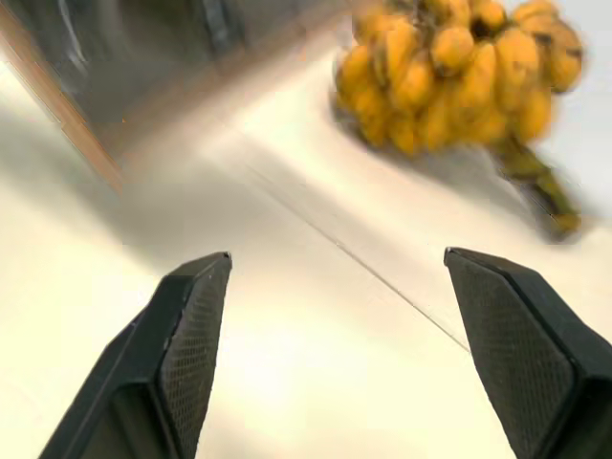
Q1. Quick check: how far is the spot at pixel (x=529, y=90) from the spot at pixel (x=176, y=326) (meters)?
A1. around 0.335m

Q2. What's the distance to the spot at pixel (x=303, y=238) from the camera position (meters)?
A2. around 0.297m

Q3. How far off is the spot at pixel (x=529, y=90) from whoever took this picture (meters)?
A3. around 0.298m

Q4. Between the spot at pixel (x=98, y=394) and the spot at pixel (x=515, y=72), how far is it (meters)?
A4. around 0.336m

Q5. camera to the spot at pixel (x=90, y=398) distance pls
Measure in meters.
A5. around 0.057m

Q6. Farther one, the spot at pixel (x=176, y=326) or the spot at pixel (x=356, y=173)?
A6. the spot at pixel (x=356, y=173)

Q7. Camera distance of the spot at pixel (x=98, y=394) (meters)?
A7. around 0.057m

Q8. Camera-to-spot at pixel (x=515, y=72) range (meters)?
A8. around 0.287m

